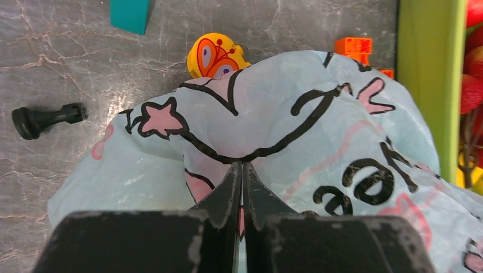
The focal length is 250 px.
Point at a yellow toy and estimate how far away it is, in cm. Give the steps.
Pixel: (216, 55)
Edges: (186, 65), (239, 45)
Span in the image = sqrt((239 - 186)^2 + (65 - 45)^2) = 57 px
True span: about 4.6 cm
Distance from the camera = focal length * true span / span in the image = 250 * 4.6 / 57 = 20.2 cm
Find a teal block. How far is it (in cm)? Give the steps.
Pixel: (131, 13)
Edges: (110, 17), (148, 17)
Span in the image = 148 - 110 = 38 px
True span: about 2.9 cm
Distance from the camera = focal length * true span / span in the image = 250 * 2.9 / 38 = 19.1 cm
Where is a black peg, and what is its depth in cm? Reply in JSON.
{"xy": [43, 119], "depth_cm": 17.9}
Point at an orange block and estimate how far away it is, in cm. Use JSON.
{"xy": [353, 46], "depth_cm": 24.8}
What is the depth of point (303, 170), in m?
0.126
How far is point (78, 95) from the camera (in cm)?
19.4
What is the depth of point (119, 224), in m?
0.033
